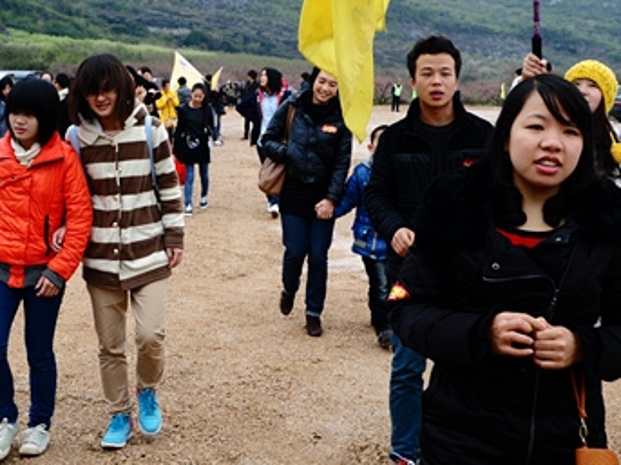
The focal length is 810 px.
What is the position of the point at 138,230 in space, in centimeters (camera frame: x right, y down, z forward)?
(-88, -1, 410)

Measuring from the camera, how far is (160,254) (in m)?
4.19

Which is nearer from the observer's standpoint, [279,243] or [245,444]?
[245,444]

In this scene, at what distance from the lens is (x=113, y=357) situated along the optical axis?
4.24 metres

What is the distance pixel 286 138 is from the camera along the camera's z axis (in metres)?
6.33

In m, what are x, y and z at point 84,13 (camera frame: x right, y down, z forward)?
(-20.56, -19.85, 70.99)

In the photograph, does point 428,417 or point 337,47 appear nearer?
point 428,417

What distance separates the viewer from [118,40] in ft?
205

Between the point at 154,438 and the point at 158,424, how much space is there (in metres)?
0.08

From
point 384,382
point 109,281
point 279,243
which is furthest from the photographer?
point 279,243

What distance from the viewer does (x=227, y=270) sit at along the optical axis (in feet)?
27.9

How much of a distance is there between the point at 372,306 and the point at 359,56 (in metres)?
3.11

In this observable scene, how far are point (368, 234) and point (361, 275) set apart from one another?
310 cm

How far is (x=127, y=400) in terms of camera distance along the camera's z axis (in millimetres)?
4382

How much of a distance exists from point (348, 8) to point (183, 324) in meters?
3.82

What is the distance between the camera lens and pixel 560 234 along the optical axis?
7.13ft

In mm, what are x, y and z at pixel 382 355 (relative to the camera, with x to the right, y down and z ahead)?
(507, 865, 5988)

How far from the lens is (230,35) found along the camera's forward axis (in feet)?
235

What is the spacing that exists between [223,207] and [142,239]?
837 cm

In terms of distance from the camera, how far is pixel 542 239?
7.16 feet

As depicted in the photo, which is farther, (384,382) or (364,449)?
(384,382)

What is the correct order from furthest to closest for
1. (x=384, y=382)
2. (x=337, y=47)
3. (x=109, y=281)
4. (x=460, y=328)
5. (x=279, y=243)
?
(x=279, y=243), (x=384, y=382), (x=109, y=281), (x=337, y=47), (x=460, y=328)

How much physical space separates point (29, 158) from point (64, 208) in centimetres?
30
